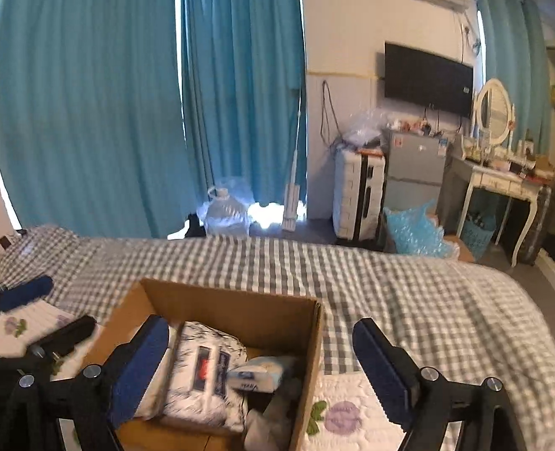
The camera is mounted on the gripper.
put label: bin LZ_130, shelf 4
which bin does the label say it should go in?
bin LZ_130
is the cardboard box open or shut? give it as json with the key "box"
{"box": "open"}
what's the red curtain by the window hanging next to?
the curtains there aren't red, they're a teal blue.
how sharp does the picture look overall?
a bit soft and blurry
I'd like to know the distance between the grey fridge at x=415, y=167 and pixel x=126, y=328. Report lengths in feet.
5.3
